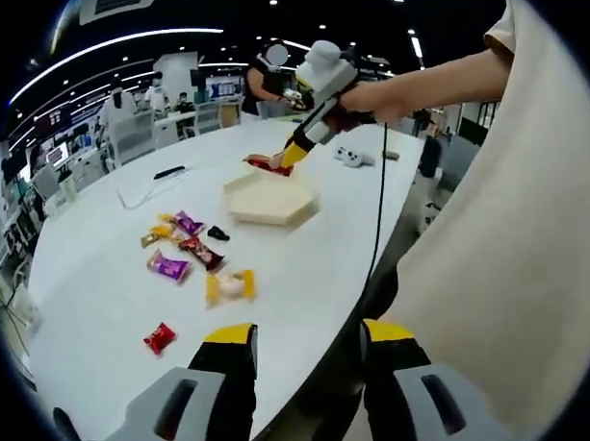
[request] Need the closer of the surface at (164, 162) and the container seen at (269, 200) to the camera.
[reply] container seen at (269, 200)
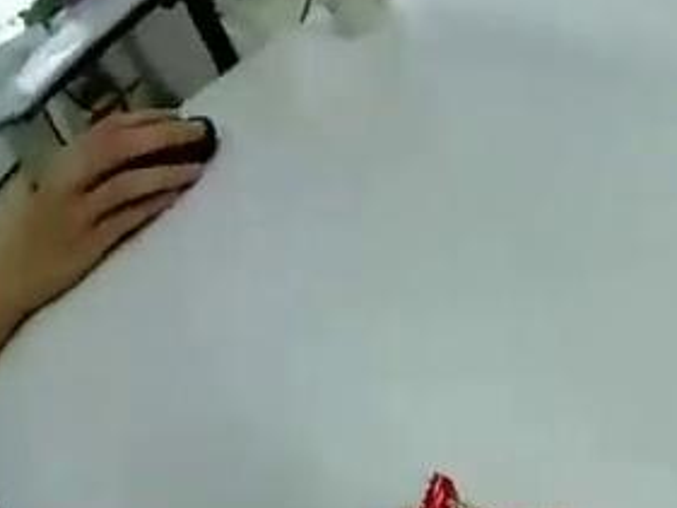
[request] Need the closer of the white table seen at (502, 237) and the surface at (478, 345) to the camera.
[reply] surface at (478, 345)
